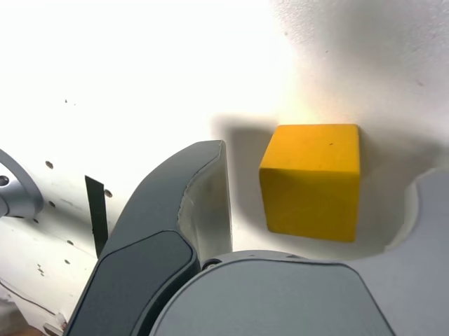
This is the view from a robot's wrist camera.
How wide is the yellow cube near (x=313, y=180), for grasping purposes?
Approx. 1.5 in
how long the yellow cube near (x=313, y=180) in real life
Approx. 2.2 in
How far into the scene is the yellow cube near (x=313, y=180), counting from the camera?
Approx. 4.3 in
